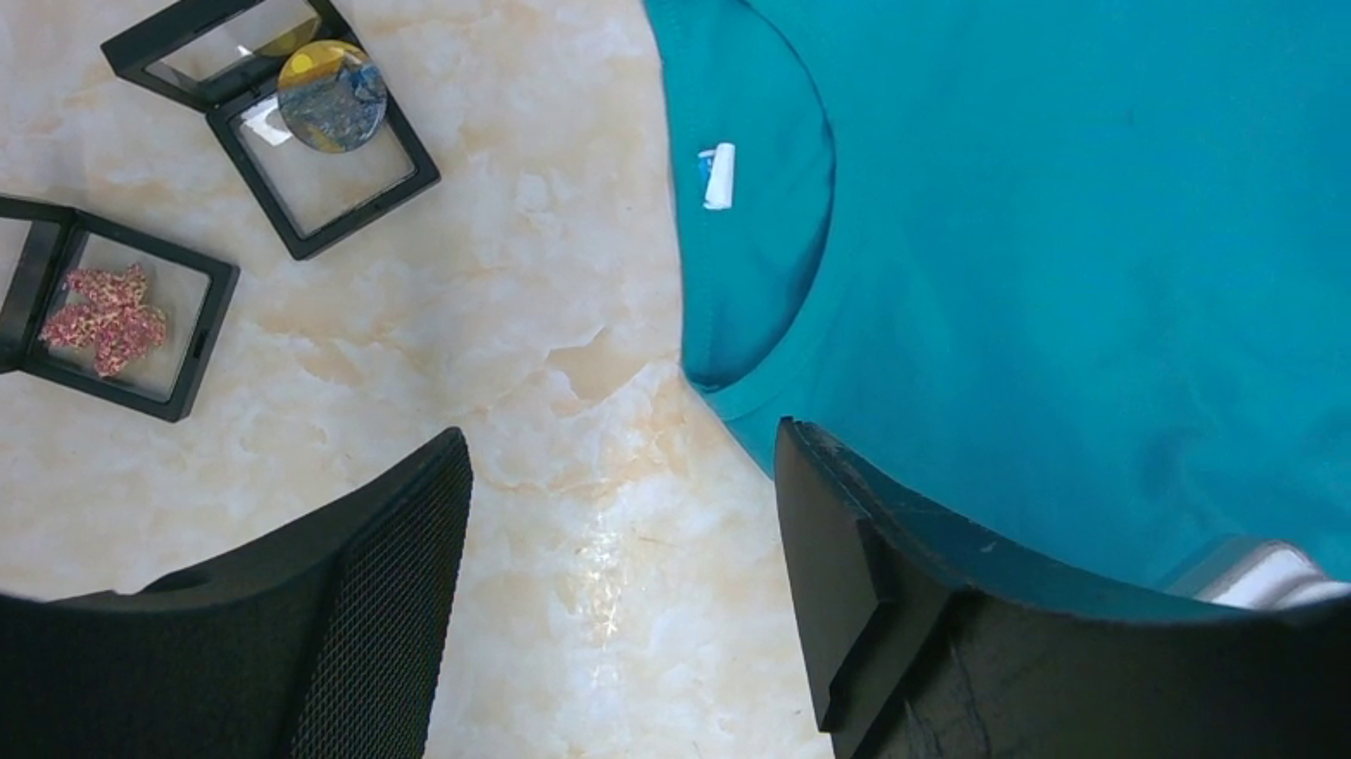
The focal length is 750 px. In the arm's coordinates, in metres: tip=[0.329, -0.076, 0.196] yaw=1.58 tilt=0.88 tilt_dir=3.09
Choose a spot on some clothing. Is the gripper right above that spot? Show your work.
Clothing: at (1018, 268)
Where the gripper would land: (598, 393)
Offset right in the image ≈ 0.191 m
Offset up in the image ≈ 0.057 m
Image right, in the arm's axes = (cos(yaw), sin(yaw)) = (cos(1.58), sin(1.58)) = (-0.009, 1.000)
Image up, in the arm's axes = (-sin(yaw), cos(yaw)) = (-1.000, -0.009)
Move = offset right × image right + offset up × image up = 0.191 × (-0.009, 1.000) + 0.057 × (-1.000, -0.009) = (-0.059, 0.190) m
New position = tip + move = (0.329, -0.076) + (-0.059, 0.190) = (0.270, 0.114) m
Length of the move = √((-0.059)² + 0.190²) = 0.199 m
Lined up (within 0.02 m)? 0.199 ≥ 0.02, so no
